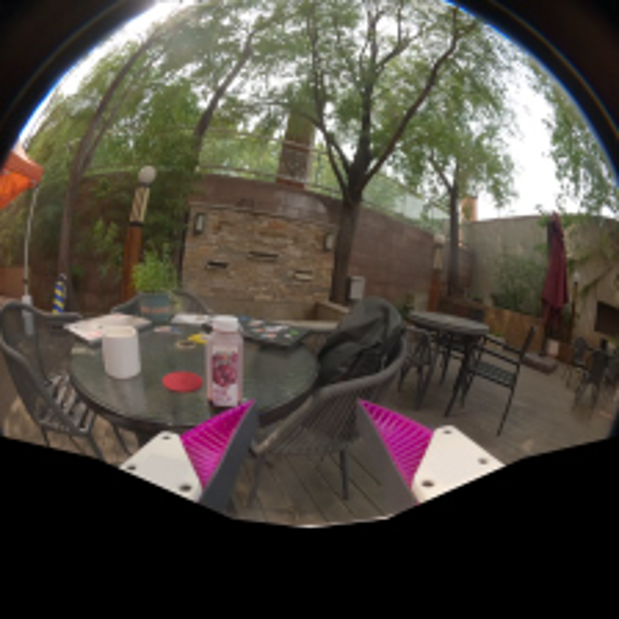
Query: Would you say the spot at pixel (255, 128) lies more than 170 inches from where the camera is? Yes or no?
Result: no
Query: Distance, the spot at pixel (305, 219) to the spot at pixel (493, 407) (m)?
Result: It's about 3.571 meters.
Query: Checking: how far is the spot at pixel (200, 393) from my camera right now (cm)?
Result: It's 40.2 centimeters away.
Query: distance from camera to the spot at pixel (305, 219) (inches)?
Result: I'd estimate 142.1 inches.
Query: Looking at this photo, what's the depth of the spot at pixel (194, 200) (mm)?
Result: The camera is 2883 millimeters from the spot at pixel (194, 200).
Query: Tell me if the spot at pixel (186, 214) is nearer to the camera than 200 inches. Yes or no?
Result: yes
